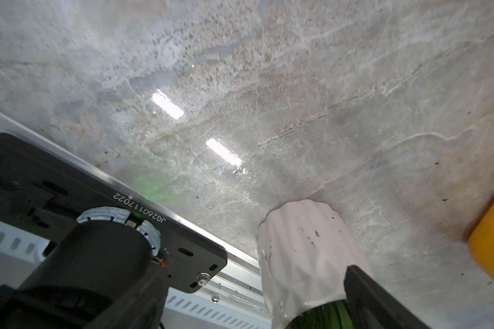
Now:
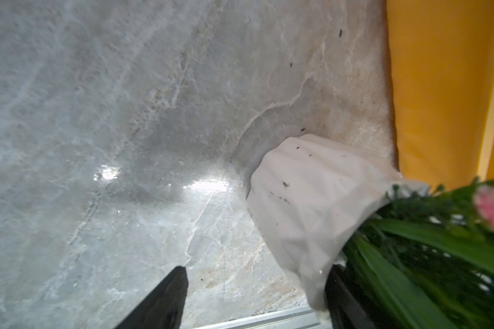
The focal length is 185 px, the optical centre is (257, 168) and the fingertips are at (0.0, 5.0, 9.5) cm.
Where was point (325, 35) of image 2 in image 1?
out of view
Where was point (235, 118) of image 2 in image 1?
[409, 127]
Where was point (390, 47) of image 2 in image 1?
out of view
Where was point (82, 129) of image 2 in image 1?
[332, 75]
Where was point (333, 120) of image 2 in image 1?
[458, 170]
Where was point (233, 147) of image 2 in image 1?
[390, 146]
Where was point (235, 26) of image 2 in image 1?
[462, 65]
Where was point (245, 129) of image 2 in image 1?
[407, 138]
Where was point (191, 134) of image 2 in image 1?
[378, 120]
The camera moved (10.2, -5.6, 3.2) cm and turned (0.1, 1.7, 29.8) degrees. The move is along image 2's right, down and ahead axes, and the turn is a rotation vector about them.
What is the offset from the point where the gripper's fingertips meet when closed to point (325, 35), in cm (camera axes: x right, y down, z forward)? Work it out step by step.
In image 1: out of view, so can't triangulate
Estimated depth ~ 12.5 cm
Right of the camera ~ 4.6 cm
Down from the camera ~ -8.4 cm
From the fingertips = (right, down, depth) - fingertips = (4.6, -8.4, 12.5) - (0.0, 5.0, 9.5) = (4.6, -13.4, 3.0) cm
Between the fingers? no
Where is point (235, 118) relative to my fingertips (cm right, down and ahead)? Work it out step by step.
In image 1: (409, 127)
Lens distortion: small
Corrected for the turn = (409, 127) rotated by (-0.1, -1.7, -29.8) degrees = (361, 61)
Shift in x = 361 - 235 = 126 px
Pixels from centre = 361 - 257 = 104 px
Depth = (focal length * move right - pixels from centre * move ahead) / shift = (185 * 10.2 - 104 * 3.2) / 126 = (1887 - 332.8) / 126 = 1554.2 / 126 = 12.3 cm
Right of the camera ~ -1.5 cm
Down from the camera ~ -3.1 cm
From the fingertips = (right, down, depth) - fingertips = (-1.5, -3.1, 12.3) - (0.0, 5.0, 9.5) = (-1.5, -8.1, 2.8) cm
Between the fingers? no
